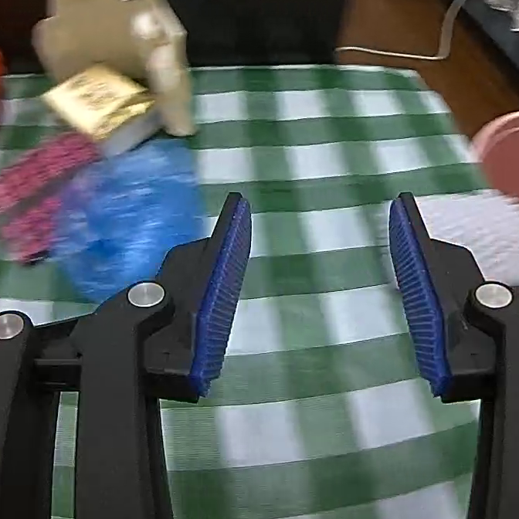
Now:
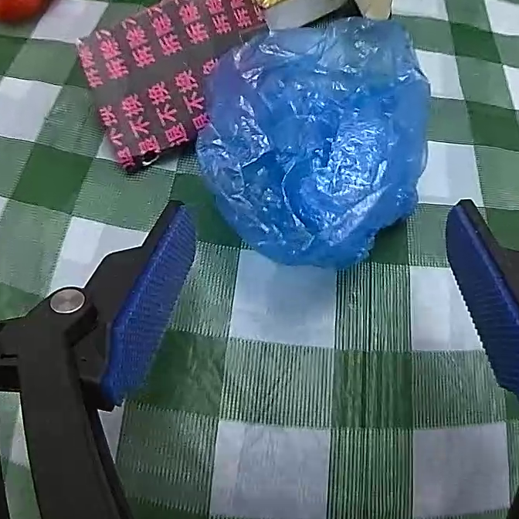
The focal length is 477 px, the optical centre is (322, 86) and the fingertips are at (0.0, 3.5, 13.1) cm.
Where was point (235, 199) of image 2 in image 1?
[83, 275]
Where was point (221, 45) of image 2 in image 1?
[71, 175]
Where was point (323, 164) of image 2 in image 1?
[131, 247]
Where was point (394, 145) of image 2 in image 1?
[171, 230]
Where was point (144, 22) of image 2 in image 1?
[21, 168]
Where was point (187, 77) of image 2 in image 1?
[54, 199]
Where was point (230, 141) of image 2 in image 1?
[75, 240]
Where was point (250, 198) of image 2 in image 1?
[92, 273]
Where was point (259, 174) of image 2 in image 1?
[95, 257]
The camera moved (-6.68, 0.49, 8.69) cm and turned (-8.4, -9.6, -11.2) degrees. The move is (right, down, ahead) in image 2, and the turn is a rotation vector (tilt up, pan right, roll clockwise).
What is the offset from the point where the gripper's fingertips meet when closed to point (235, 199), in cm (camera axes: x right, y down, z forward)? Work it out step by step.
Match in image 1: (83, 275)
Lens distortion: too large to triangulate
Estimated depth ≈ 12.8 cm
Right of the camera = (x − centre x) × depth ÷ focal length = (235 − 322) × 12.8 ÷ 477 = -2.3 cm
Down from the camera = (y − centre y) × depth ÷ focal length = (199 − 86) × 12.8 ÷ 477 = 3.0 cm
Offset = (right, down, depth) − fingertips = (-2.3, 3.0, 12.8) − (0.0, 3.5, 13.1) = (-2.3, -0.5, -0.3) cm
Between the fingers? maybe
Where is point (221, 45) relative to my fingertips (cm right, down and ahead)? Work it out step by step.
Match in image 1: (71, 175)
Lens distortion: too large to triangulate
Estimated depth ≈ 17.5 cm
Right of the camera = (x − centre x) × depth ÷ focal length = (221 − 322) × 17.5 ÷ 477 = -3.7 cm
Down from the camera = (y − centre y) × depth ÷ focal length = (45 − 86) × 17.5 ÷ 477 = -1.5 cm
Offset = (right, down, depth) − fingertips = (-3.7, -1.5, 17.5) − (0.0, 3.5, 13.1) = (-3.7, -5.0, 4.4) cm
Between the fingers? no
